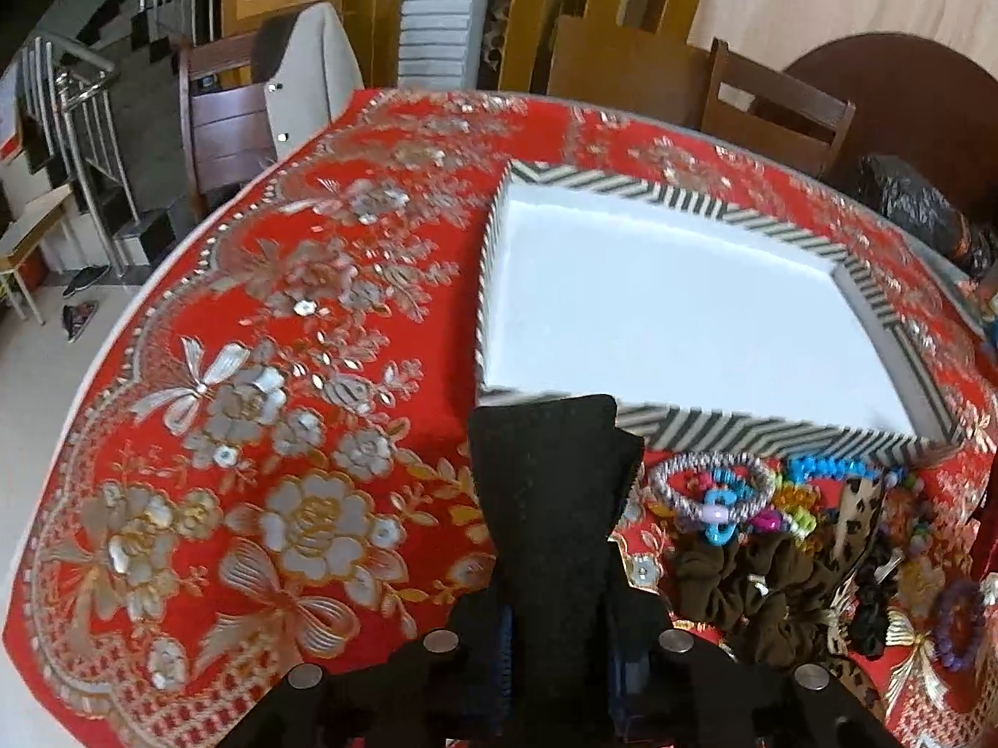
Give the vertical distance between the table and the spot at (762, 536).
26 millimetres

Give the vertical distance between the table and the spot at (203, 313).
0 millimetres

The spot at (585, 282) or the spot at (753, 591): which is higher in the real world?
the spot at (753, 591)

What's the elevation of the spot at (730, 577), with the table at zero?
16 millimetres

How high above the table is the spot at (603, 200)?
16 millimetres

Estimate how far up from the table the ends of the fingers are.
45 millimetres

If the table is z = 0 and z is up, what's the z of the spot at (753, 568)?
25 millimetres

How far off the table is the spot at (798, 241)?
24 millimetres

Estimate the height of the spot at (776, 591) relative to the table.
22 millimetres

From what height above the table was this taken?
172 millimetres

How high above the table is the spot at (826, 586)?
23 millimetres

